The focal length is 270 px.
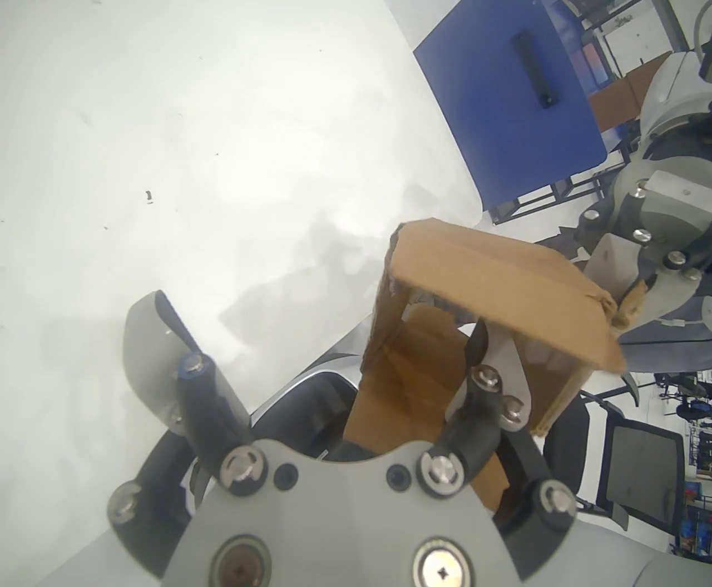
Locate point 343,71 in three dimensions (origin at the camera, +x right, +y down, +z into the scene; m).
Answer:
(-0.004, -0.322, 0.374)

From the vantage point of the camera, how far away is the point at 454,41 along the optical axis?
512mm

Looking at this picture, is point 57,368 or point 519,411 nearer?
point 519,411

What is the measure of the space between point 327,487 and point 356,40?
1.846 feet

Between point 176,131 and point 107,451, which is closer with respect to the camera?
point 107,451

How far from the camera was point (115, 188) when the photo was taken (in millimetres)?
210

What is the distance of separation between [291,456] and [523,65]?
0.684m

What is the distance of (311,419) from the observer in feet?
1.997

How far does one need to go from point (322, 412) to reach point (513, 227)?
1.909 meters

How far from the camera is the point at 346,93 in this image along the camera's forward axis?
371 millimetres

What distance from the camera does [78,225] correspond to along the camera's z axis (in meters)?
0.193

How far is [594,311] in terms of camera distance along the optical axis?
8.7 cm

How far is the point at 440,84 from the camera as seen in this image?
22.29 inches

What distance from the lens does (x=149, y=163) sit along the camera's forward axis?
8.92 inches

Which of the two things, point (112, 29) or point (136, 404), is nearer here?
point (136, 404)

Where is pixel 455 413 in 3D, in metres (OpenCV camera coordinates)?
(0.033, 0.036, 0.079)

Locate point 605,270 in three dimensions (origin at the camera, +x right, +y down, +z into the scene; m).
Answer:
(0.137, -0.012, 0.133)

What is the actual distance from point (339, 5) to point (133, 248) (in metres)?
0.488

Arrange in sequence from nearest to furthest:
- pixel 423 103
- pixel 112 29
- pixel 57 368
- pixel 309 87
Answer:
pixel 57 368 < pixel 112 29 < pixel 309 87 < pixel 423 103

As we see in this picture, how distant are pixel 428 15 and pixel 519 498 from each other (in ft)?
9.662

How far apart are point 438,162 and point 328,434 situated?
0.630m

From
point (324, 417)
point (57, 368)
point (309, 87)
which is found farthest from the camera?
point (324, 417)

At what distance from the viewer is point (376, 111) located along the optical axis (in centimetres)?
39.8
